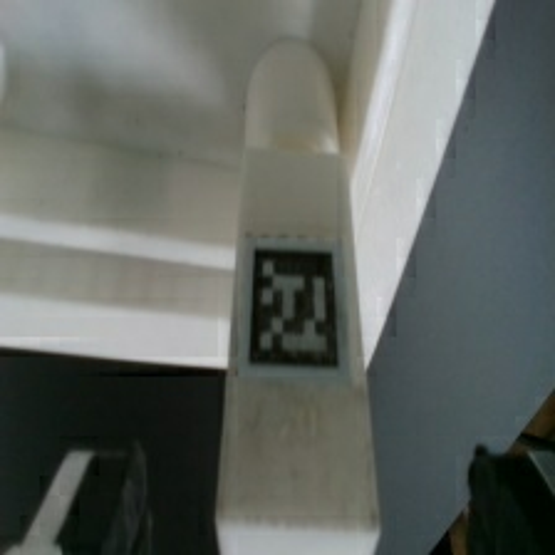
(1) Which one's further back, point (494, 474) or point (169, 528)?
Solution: point (169, 528)
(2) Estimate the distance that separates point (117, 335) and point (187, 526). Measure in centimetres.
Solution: 18.4
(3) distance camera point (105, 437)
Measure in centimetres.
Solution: 23.9
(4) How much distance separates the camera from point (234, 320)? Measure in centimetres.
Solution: 8.5
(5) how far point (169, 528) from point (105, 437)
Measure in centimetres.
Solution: 9.1
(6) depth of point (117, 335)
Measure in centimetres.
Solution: 15.2
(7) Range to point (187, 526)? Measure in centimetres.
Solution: 30.7
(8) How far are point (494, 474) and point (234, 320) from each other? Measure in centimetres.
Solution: 5.5
